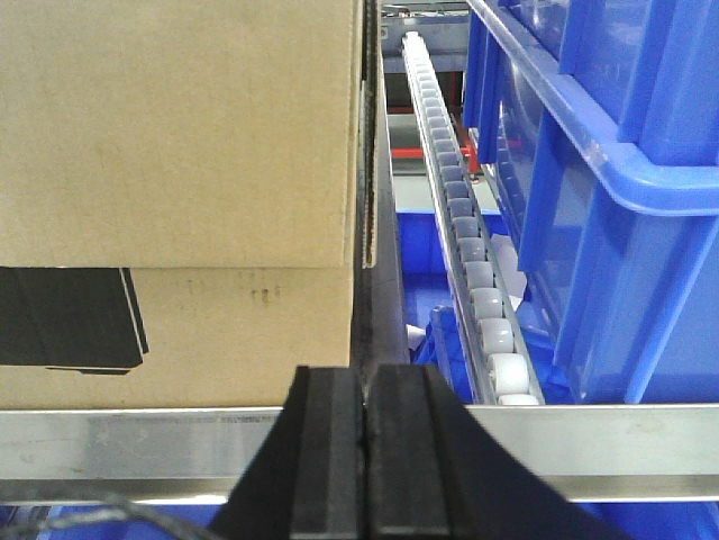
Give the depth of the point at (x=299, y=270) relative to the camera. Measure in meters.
0.269 meters.
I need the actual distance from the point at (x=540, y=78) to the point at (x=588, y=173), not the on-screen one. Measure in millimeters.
73 millimeters.
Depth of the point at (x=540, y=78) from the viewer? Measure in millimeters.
360 millimeters.
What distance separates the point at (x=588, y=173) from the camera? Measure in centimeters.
33.3 centimeters.
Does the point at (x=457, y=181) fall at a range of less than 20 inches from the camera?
No.
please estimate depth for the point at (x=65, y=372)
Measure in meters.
0.314 meters.
